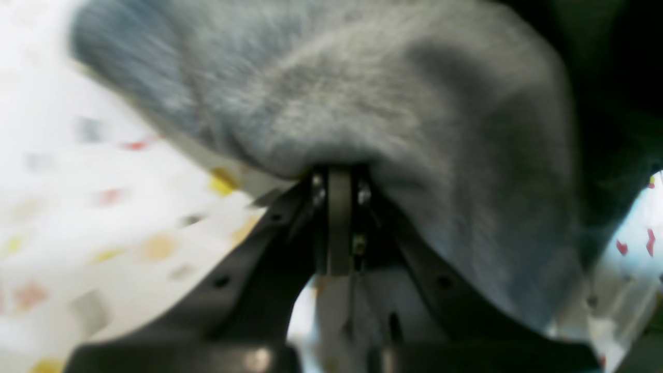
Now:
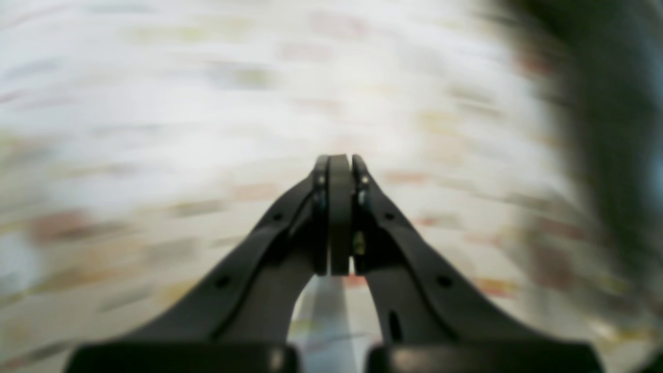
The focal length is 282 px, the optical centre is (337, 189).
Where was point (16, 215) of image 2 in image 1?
out of view
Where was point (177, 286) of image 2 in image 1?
out of view
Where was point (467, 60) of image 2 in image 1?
[110, 291]
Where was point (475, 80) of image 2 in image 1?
[131, 315]
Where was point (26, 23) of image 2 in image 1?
out of view
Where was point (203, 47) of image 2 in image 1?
out of view
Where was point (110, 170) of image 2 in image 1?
out of view
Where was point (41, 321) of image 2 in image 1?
out of view
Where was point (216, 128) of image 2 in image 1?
out of view
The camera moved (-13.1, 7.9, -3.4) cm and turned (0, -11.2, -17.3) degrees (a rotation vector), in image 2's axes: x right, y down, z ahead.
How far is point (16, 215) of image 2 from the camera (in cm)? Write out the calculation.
Same point in image 1: out of view, so can't triangulate
Depth by eye ≈ 12.0 cm
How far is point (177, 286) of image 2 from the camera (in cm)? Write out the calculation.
Same point in image 1: out of view, so can't triangulate
Depth by eye ≈ 12.5 cm
